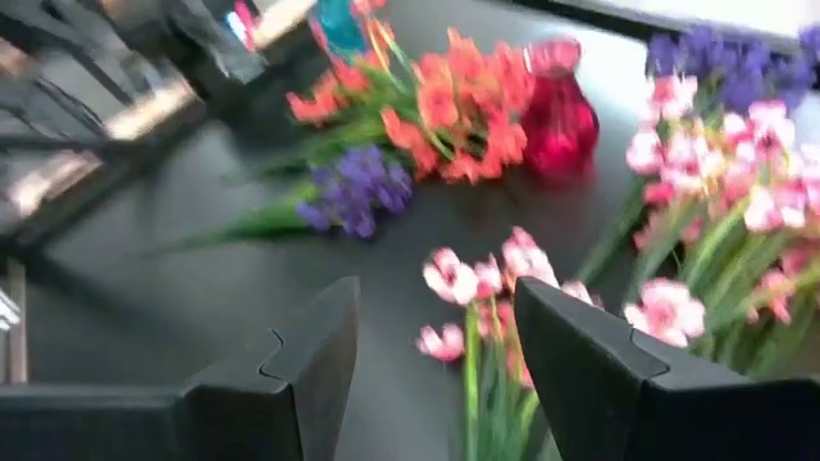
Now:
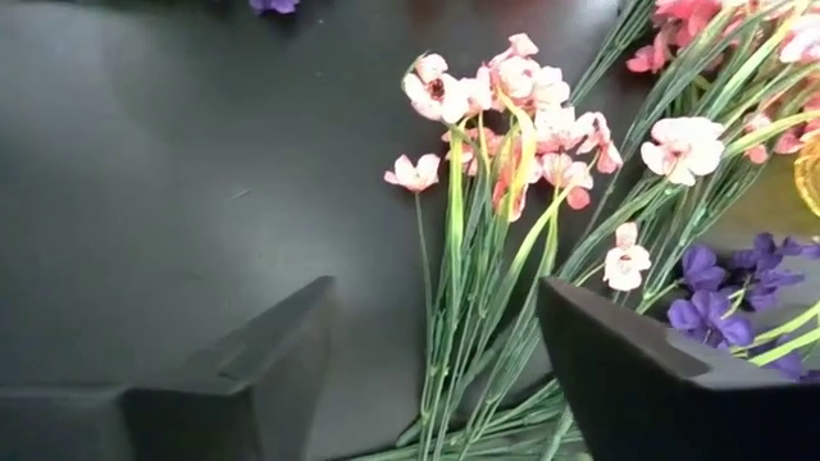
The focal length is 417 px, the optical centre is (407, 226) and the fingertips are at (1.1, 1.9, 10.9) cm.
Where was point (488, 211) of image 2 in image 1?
[502, 377]
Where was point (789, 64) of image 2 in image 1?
[753, 230]
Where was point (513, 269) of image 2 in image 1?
[522, 440]
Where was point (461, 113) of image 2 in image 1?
[472, 294]
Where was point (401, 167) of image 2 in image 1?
[428, 338]
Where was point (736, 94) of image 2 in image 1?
[711, 260]
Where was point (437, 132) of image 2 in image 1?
[458, 312]
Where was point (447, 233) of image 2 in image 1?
[467, 396]
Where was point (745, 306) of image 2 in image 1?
out of view
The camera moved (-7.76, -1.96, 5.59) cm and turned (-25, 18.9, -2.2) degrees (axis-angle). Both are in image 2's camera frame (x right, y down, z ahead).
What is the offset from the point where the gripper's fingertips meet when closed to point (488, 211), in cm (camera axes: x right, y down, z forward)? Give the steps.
Same point in image 1: (502, 377)
Lens distortion: small
With the camera's turn undone = (502, 377) rotated by (25, -18.9, 2.2) degrees = (357, 187)
Shift in x = 357 - 488 = -131 px
Pixels from centre = 357 - 407 = -50 px
Depth = (focal length · move right - pixels from centre · move ahead) / shift = (417 · (-7.76) - (-50) · 5.59) / (-131) = (-3235.92 - (-279.5)) / (-131) = -2956.42 / (-131) = 22.6 cm
Right of the camera = (x - centre x) · depth / focal length = (488 - 407) · 22.6 / 417 = 4.4 cm
Down from the camera = (y - centre y) · depth / focal length = (211 - 226) · 22.6 / 417 = -0.8 cm
Offset = (right, down, depth) - fingertips = (4.4, -0.8, 22.6) - (1.1, 1.9, 10.9) = (3.3, -2.7, 11.7) cm
Between the fingers? no
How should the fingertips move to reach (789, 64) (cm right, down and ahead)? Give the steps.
Same point in image 1: (753, 230)
Lens distortion: small
With the camera's turn undone = (753, 230) rotated by (25, -18.9, 2.2) degrees = (584, 63)
Shift in x = 584 - 789 = -205 px
Pixels from centre = 584 - 407 = 177 px
Depth = (focal length · move right - pixels from centre · move ahead) / shift = (417 · (-7.76) - 177 · 5.59) / (-205) = (-3235.92 - 989.43) / (-205) = -4225.35 / (-205) = 20.6 cm
Right of the camera ≈ 19.2 cm
Down from the camera ≈ -8.1 cm
Offset = (right, down, depth) - fingertips = (19.2, -8.1, 20.6) - (1.1, 1.9, 10.9) = (18.1, -10.0, 9.7) cm
Between the fingers? no
